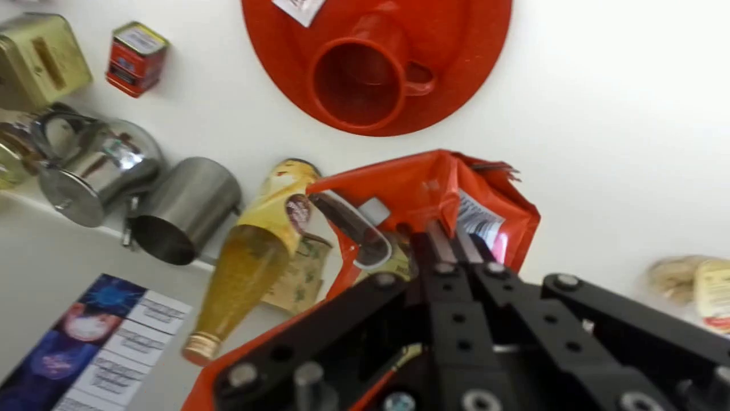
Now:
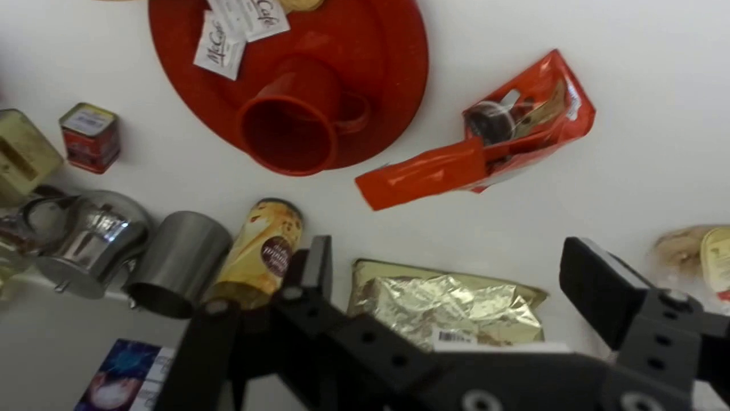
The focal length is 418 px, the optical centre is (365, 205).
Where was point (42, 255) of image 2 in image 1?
[51, 168]
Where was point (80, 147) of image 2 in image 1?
[125, 64]
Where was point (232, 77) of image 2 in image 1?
[305, 24]
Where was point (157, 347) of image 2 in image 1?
[143, 289]
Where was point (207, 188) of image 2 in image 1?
[235, 137]
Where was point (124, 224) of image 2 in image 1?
[138, 157]
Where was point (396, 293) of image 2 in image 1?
hidden
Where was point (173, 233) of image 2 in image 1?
[189, 174]
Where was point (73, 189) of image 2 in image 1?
[90, 113]
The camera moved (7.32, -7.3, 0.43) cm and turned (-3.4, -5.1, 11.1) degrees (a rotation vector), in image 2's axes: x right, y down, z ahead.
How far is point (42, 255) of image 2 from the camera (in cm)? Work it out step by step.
Match in image 1: (51, 168)
Lens distortion: small
With the camera's turn undone = (51, 168) rotated by (3.4, 5.1, -11.1) degrees = (101, 200)
Shift in x = 101 - 42 = 59 px
Pixels from centre = 101 - 365 = -264 px
Depth = (focal length * move right - pixels from centre * move ahead) / shift = (418 * 7.32 - (-264) * 0.43) / 59 = (3059.76 - (-113.52)) / 59 = 3173.28 / 59 = 53.8 cm
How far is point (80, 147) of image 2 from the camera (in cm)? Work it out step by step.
Match in image 1: (125, 64)
Lens distortion: small
With the camera's turn undone = (125, 64) rotated by (3.4, 5.1, -11.1) degrees = (144, 88)
Shift in x = 144 - 80 = 64 px
Pixels from centre = 144 - 365 = -221 px
Depth = (focal length * move right - pixels from centre * move ahead) / shift = (418 * 7.32 - (-221) * 0.43) / 64 = (3059.76 - (-95.03)) / 64 = 3154.79 / 64 = 49.3 cm
